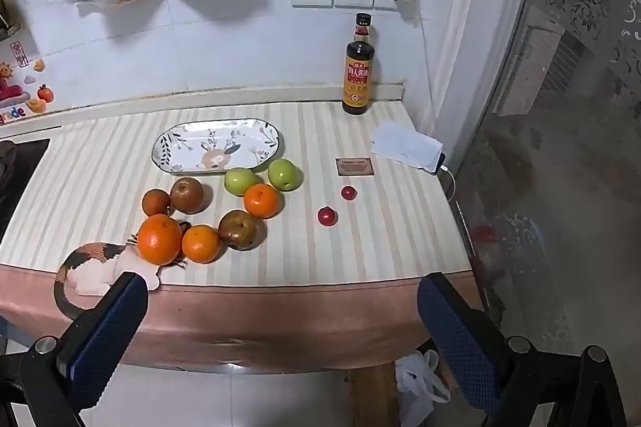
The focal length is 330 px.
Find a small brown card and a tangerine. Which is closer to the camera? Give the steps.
Small brown card: pixel (362, 164), depth ~ 65.7 cm
Tangerine: pixel (201, 243), depth ~ 49.8 cm
Depths: 49.8 < 65.7
Answer: tangerine
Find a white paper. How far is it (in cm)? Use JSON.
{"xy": [399, 143], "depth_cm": 66.9}
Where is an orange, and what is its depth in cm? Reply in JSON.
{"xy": [160, 236], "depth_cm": 48.7}
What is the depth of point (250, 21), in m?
0.648
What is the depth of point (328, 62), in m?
0.735
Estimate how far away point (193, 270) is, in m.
0.516
